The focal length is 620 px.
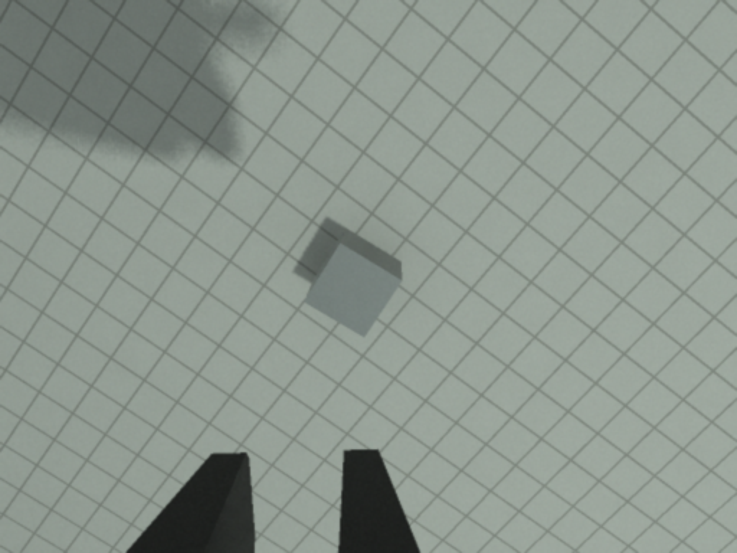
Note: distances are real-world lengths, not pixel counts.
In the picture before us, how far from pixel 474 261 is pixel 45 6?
21.4cm

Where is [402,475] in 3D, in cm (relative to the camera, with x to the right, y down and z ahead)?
(1.7, 10.2, 31.6)

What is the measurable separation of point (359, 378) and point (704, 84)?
199 millimetres

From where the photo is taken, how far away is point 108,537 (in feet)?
1.10

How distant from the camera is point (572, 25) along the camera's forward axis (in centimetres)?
25.3

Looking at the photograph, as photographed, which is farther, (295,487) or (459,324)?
(295,487)

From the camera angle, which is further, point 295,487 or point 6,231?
point 295,487

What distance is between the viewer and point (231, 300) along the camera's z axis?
0.29 m

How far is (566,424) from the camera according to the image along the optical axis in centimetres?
30.4

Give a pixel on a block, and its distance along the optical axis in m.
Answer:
(354,282), 0.256 m

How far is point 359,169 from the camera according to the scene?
273 mm

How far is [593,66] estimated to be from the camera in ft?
0.84

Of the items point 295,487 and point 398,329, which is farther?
point 295,487

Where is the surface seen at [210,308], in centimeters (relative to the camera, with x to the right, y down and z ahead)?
(-7.5, 1.5, 29.4)

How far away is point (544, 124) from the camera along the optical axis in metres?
0.26

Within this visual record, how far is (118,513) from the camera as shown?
33.0 cm

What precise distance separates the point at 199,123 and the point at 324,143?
55 mm
